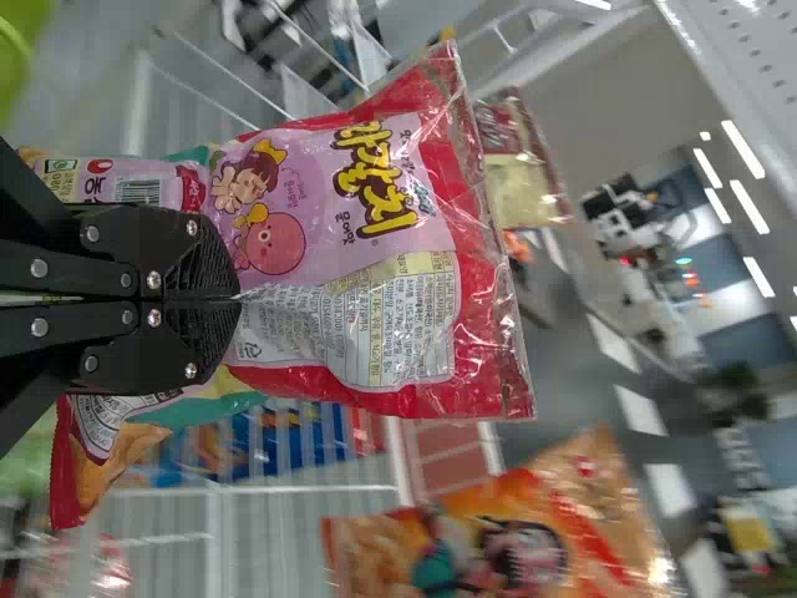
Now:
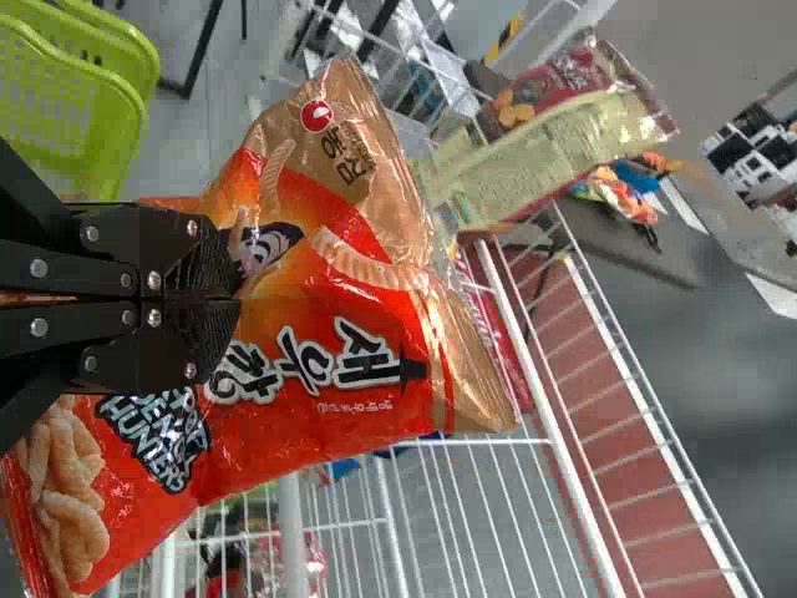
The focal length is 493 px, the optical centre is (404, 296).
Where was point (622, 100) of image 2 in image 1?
[527, 170]
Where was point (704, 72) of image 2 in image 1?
[595, 135]
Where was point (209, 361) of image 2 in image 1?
on the gripper
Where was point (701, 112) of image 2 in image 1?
[585, 169]
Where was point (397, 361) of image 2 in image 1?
moved
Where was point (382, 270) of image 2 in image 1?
moved
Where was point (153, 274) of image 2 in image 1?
on the gripper
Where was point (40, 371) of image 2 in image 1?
on the gripper
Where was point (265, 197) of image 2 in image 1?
hidden
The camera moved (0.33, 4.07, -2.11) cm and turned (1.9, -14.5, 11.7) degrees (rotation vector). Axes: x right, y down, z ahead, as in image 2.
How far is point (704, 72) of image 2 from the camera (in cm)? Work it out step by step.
Same point in image 1: (595, 135)
Lens distortion: small
With the camera's turn undone = (595, 135) rotated by (-1.9, 14.5, -11.7) degrees = (711, 79)
Parallax in x = 711 - 704 = 7 px, too small to triangulate
Depth by eye ≈ 191.8 cm
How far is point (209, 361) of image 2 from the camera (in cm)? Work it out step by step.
Same point in image 1: it moves with the camera, so can't triangulate
Depth by eye ≈ 14.8 cm
